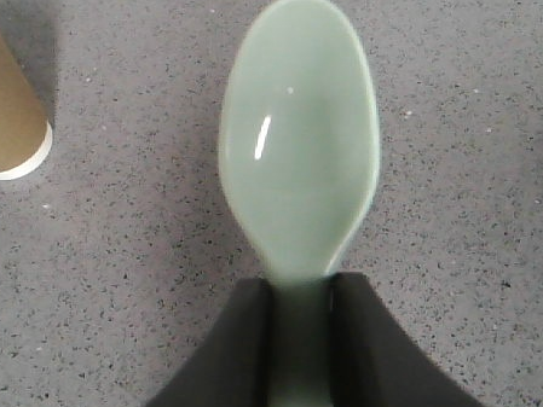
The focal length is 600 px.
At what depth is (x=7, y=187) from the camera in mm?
425

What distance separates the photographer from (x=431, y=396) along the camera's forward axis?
77 mm

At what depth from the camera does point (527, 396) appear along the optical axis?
0.35 metres

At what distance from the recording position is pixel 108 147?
0.43m

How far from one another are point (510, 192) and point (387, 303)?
0.12 m

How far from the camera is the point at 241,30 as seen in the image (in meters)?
0.46

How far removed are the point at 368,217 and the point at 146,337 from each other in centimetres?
15.9

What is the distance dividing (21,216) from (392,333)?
14.65 inches

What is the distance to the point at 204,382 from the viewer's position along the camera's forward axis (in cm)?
8.2

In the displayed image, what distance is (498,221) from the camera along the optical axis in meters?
0.39

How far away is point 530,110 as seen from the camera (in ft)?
1.38

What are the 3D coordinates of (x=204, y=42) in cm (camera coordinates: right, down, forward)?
(-5.2, -12.5, 46.1)

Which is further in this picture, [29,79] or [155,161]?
[29,79]

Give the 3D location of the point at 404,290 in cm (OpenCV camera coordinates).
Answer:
(8.3, 5.4, 37.6)

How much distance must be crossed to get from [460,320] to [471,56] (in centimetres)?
20.0

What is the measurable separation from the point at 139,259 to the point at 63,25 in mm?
211

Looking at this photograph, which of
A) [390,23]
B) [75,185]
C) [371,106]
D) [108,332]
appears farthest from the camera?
[390,23]

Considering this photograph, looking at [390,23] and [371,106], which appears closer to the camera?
[371,106]

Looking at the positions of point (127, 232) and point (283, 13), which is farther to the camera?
point (127, 232)

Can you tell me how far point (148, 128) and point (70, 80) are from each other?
0.252 ft

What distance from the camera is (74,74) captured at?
1.505ft

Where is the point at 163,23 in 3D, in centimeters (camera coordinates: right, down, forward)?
(-8.5, -14.3, 47.2)

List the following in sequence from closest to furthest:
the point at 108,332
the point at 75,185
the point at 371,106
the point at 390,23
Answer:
1. the point at 371,106
2. the point at 108,332
3. the point at 75,185
4. the point at 390,23
